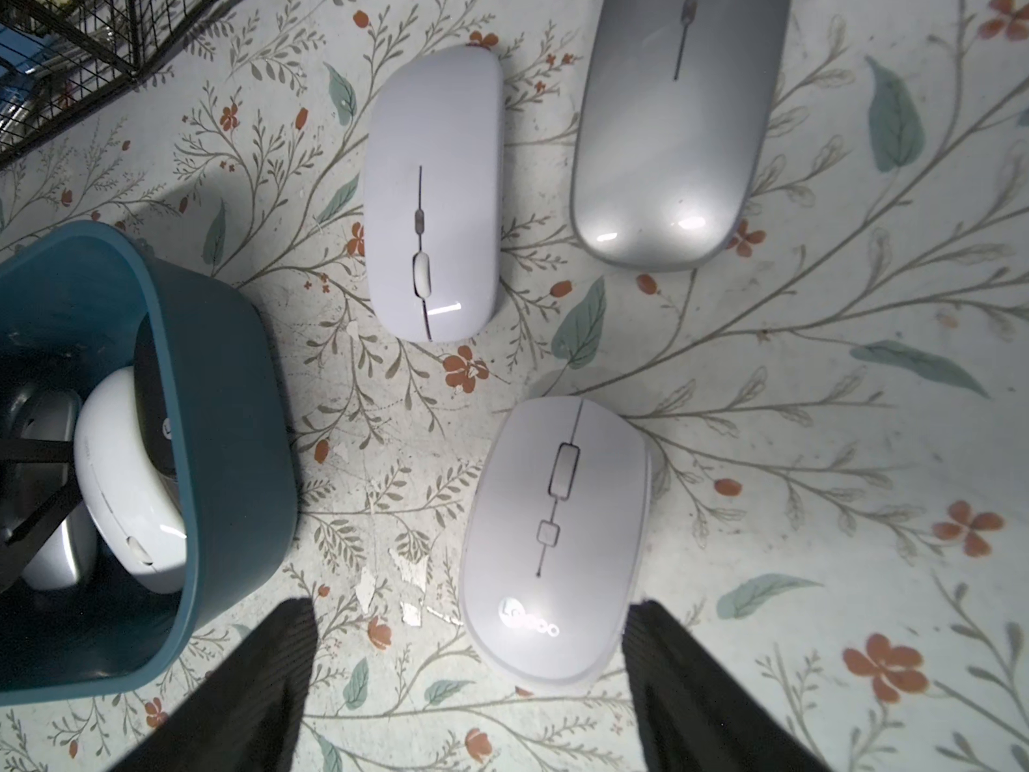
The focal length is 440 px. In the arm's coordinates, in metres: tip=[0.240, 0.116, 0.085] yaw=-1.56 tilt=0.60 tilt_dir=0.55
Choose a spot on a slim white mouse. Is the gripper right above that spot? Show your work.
Slim white mouse: at (560, 513)
Where the gripper would land: (530, 545)
Gap right in the picture ≈ 0.009 m
Gap up in the picture ≈ 0.011 m
Picture right, in the arm's axes = (cos(yaw), sin(yaw)) = (cos(-1.56), sin(-1.56)) = (0.011, -1.000)
Picture up, in the arm's axes = (-sin(yaw), cos(yaw)) = (1.000, 0.011)
Move = gap right × picture right + gap up × picture up = 0.009 × (0.011, -1.000) + 0.011 × (1.000, 0.011) = (0.011, -0.009) m
Goal = tip + move = (0.240, 0.116) + (0.011, -0.009) = (0.251, 0.107) m
Length of the move = √(0.011² + (-0.009)²) = 0.014 m
Lined up (within 0.02 m)? 0.014 < 0.02, so yes
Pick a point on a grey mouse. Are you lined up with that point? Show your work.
Grey mouse: at (685, 49)
Where the gripper would land: (530, 545)
Gap right in the picture ≈ 0.048 m
Gap up in the picture ≈ 0.147 m
Picture right, in the arm's axes = (cos(yaw), sin(yaw)) = (cos(-1.56), sin(-1.56)) = (0.011, -1.000)
Picture up, in the arm's axes = (-sin(yaw), cos(yaw)) = (1.000, 0.011)
Move = gap right × picture right + gap up × picture up = 0.048 × (0.011, -1.000) + 0.147 × (1.000, 0.011) = (0.148, -0.046) m
Goal = tip + move = (0.240, 0.116) + (0.148, -0.046) = (0.388, 0.070) m
Length of the move = √(0.148² + (-0.046)²) = 0.155 m
Lined up (within 0.02 m)? 0.155 ≥ 0.02, so no
